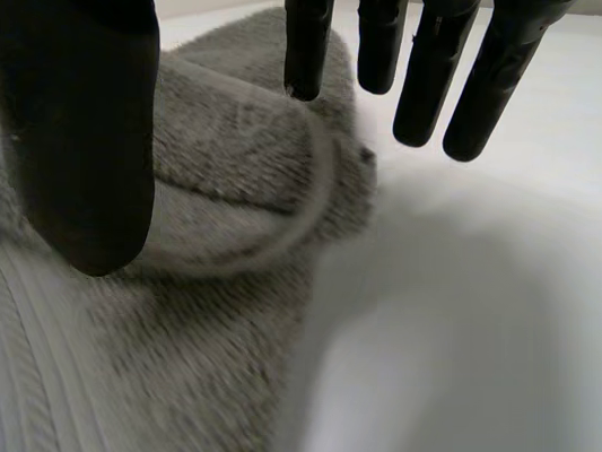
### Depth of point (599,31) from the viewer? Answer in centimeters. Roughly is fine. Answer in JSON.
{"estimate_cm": 53}

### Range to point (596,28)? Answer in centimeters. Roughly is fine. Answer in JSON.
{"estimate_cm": 54}

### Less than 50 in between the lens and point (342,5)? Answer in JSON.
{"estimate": true}

